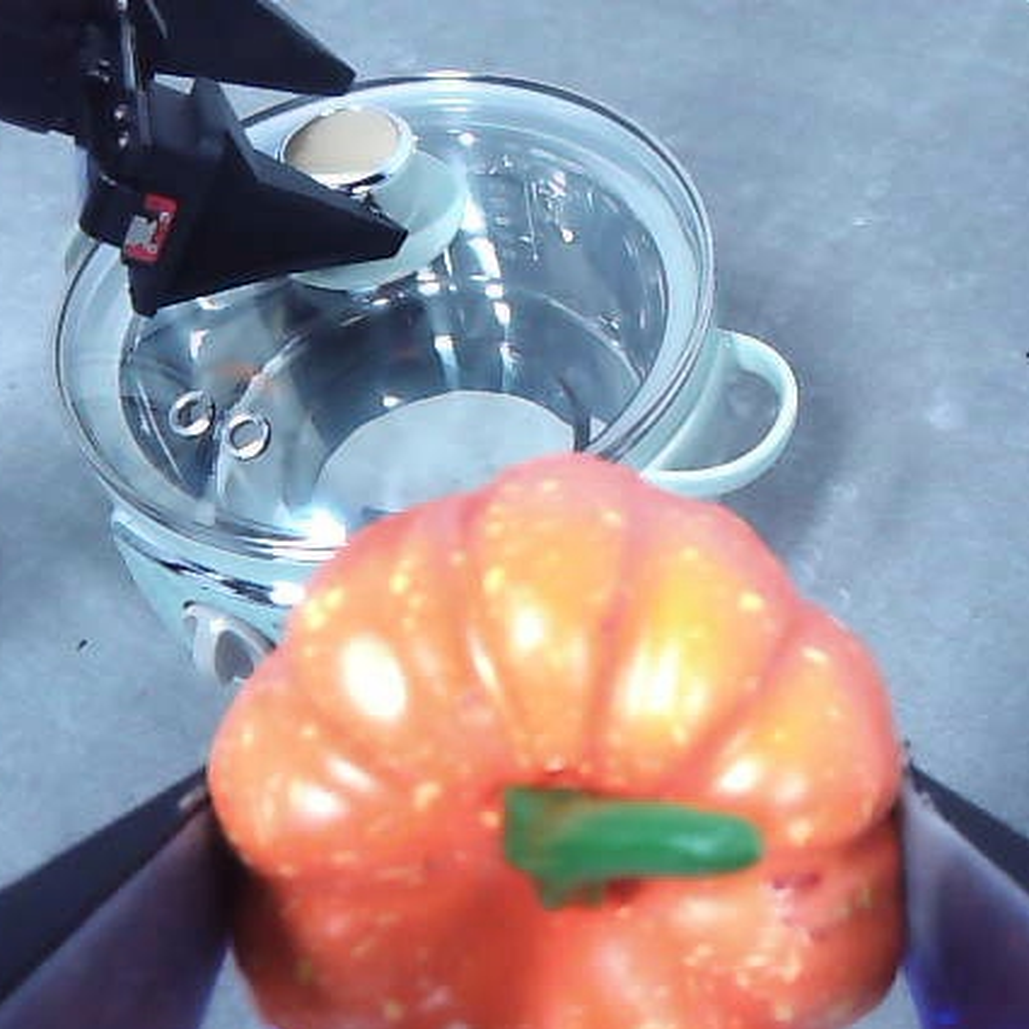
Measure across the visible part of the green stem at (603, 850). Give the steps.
Real size: about 2.2 cm
Opposite edges: (505, 845), (758, 859)
Apparent size = sqrt((758 - 505)^2 + (859 - 845)^2) = 253 px
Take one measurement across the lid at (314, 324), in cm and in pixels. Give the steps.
Real size: about 24.1 cm
Opposite edges: (65, 404), (696, 203)
Apparent size = sqrt((696 - 65)^2 + (404 - 203)^2) = 662 px
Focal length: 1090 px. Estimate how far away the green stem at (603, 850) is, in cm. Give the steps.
Depth = focal length * real size / apparent size = 1090 * 2.2 / 253 = 9.5 cm
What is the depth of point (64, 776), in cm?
45.5
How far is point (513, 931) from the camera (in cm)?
9.5
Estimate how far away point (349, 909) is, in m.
0.098
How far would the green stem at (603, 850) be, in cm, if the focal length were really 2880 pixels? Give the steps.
Depth = focal length * real size / apparent size = 2880 * 2.2 / 253 = 25.0 cm
